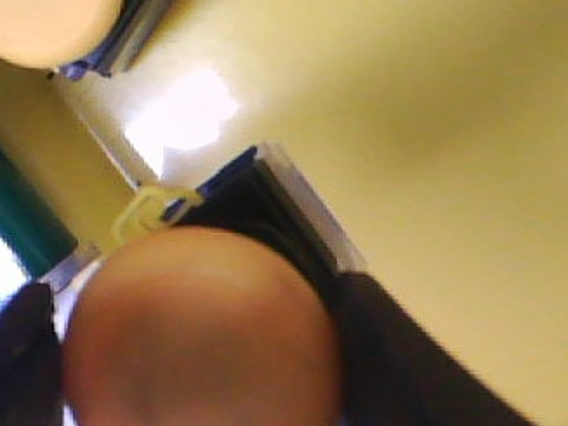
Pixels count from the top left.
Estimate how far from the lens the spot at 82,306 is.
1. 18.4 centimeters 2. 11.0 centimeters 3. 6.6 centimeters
2. 11.0 centimeters
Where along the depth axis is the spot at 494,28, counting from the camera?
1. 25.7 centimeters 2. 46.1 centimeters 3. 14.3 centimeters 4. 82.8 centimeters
1. 25.7 centimeters
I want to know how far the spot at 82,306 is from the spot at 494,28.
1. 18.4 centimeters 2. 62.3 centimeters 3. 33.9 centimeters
1. 18.4 centimeters
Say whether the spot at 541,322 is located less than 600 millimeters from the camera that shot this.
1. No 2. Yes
2. Yes
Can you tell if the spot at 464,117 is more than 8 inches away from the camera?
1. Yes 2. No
1. Yes
